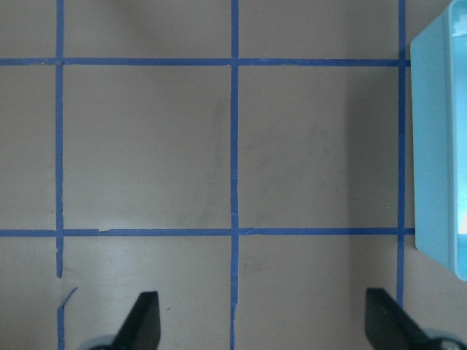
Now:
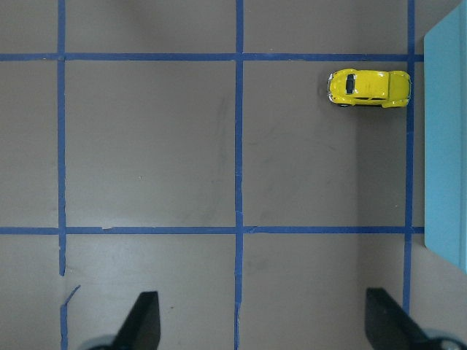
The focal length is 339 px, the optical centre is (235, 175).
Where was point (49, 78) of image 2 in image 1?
[48, 82]
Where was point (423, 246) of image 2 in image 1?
[414, 247]
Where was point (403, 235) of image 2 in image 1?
[396, 236]
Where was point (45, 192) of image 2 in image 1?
[43, 194]
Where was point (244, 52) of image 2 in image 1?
[239, 57]
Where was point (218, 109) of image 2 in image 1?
[214, 112]
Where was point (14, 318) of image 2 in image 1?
[11, 320]
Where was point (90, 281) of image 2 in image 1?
[87, 283]
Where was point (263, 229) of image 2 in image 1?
[259, 231]
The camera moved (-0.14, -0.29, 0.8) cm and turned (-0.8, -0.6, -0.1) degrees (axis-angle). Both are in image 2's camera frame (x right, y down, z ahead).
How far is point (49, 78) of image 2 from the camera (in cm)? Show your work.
Same point in image 1: (48, 82)
Lens distortion: small
Without the rotation = (48, 82) rotated by (0.8, 0.6, 0.1) degrees = (52, 77)
Shift in x = 52 - 49 = 3 px, too small to triangulate
Depth: about 46.3 cm
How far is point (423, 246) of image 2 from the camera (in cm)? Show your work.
Same point in image 1: (414, 247)
Lens distortion: small
Without the rotation = (414, 247) rotated by (0.8, 0.6, 0.1) degrees = (418, 243)
Shift in x = 418 - 423 = -5 px, too small to triangulate
Depth: about 48.0 cm
